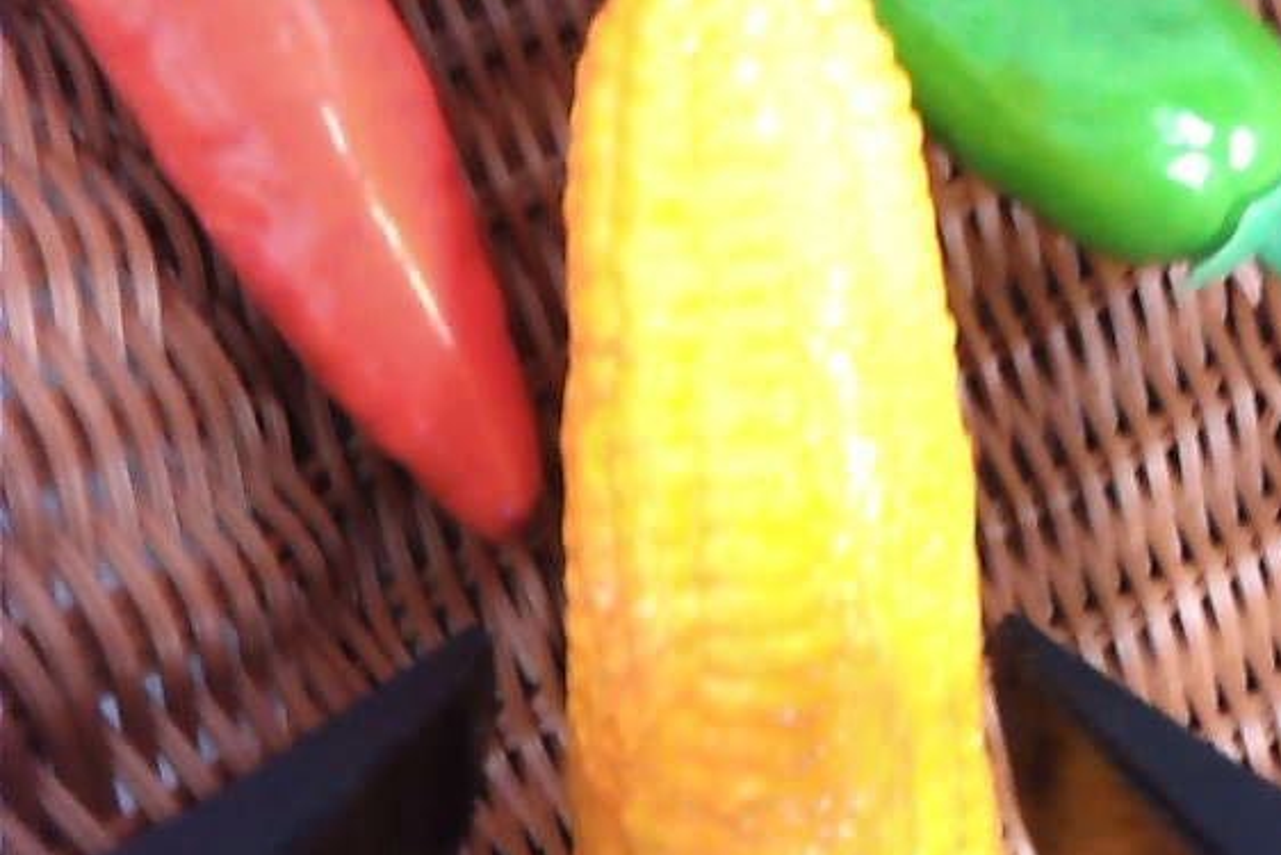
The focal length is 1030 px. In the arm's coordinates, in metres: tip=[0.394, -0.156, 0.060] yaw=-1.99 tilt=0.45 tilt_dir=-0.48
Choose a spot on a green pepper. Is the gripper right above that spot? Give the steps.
Green pepper: at (1070, 60)
Where the gripper would land: (755, 649)
Error right in the image ≈ 0.037 m
Error up in the image ≈ 0.068 m
Image right, in the arm's axes = (cos(yaw), sin(yaw)) = (cos(-1.99), sin(-1.99)) = (-0.407, -0.913)
Image up, in the arm's axes = (-sin(yaw), cos(yaw)) = (0.913, -0.407)
Move = error right × image right + error up × image up = 0.037 × (-0.407, -0.913) + 0.068 × (0.913, -0.407) = (0.047, -0.061) m
Goal = tip + move = (0.394, -0.156) + (0.047, -0.061) = (0.441, -0.217) m
Length of the move = √(0.047² + (-0.061)²) = 0.077 m
Lined up (within 0.02 m)? 0.077 ≥ 0.02, so no
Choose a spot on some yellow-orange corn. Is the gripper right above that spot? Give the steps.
Yellow-orange corn: at (778, 539)
Where the gripper would land: (755, 649)
Error right in the image ≈ 0.002 m
Error up in the image ≈ 0.014 m
Image right, in the arm's axes = (cos(yaw), sin(yaw)) = (cos(-1.99), sin(-1.99)) = (-0.407, -0.913)
Image up, in the arm's axes = (-sin(yaw), cos(yaw)) = (0.913, -0.407)
Move = error right × image right + error up × image up = 0.002 × (-0.407, -0.913) + 0.014 × (0.913, -0.407) = (0.012, -0.008) m
Goal = tip + move = (0.394, -0.156) + (0.012, -0.008) = (0.406, -0.164) m
Length of the move = √(0.012² + (-0.008)²) = 0.014 m
Lined up (within 0.02 m)? 0.014 < 0.02, so yes
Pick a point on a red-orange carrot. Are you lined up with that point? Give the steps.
Red-orange carrot: at (295, 172)
Where the gripper would land: (755, 649)
Error right in the image ≈ -0.053 m
Error up in the image ≈ 0.056 m
Image right, in the arm's axes = (cos(yaw), sin(yaw)) = (cos(-1.99), sin(-1.99)) = (-0.407, -0.913)
Image up, in the arm's axes = (-sin(yaw), cos(yaw)) = (0.913, -0.407)
Move = error right × image right + error up × image up = -0.053 × (-0.407, -0.913) + 0.056 × (0.913, -0.407) = (0.073, 0.026) m
Goal = tip + move = (0.394, -0.156) + (0.073, 0.026) = (0.467, -0.130) m
Length of the move = √(0.073² + 0.026²) = 0.077 m
Lined up (within 0.02 m)? 0.077 ≥ 0.02, so no
